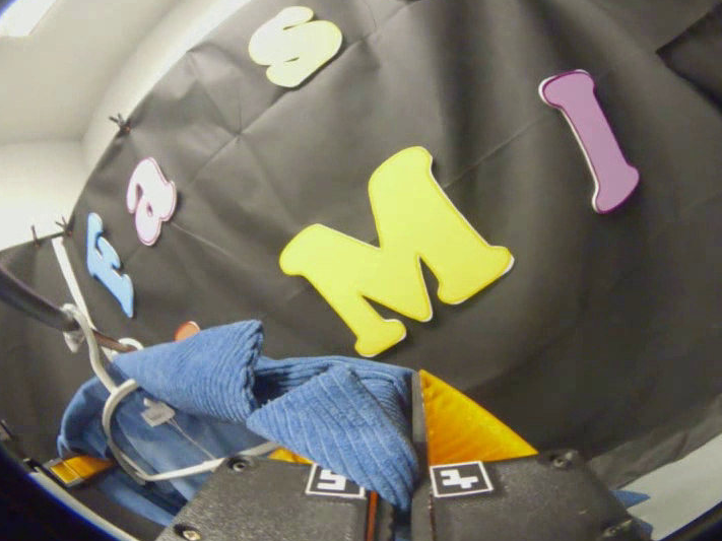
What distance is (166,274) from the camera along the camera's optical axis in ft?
2.331

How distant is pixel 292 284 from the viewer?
0.609 m

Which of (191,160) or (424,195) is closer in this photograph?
(424,195)

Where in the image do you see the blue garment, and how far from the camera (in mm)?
[336,416], 89 mm

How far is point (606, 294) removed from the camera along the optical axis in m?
0.484

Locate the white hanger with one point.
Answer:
(116, 399)

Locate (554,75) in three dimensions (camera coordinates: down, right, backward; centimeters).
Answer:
(-40.3, 34.6, -41.4)

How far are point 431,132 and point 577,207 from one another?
0.295m

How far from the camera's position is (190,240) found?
26.20 inches

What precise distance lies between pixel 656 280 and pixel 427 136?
0.565 metres

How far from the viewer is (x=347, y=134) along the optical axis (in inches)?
21.32

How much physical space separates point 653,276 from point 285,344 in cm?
76.9

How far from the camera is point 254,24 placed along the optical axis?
0.555 metres

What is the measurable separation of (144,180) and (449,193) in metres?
0.750

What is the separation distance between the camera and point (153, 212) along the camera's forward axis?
685mm

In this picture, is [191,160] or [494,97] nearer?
[494,97]

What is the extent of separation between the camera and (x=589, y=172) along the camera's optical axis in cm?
43.6

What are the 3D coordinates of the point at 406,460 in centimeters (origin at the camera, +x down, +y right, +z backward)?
(6.0, 1.1, -7.5)
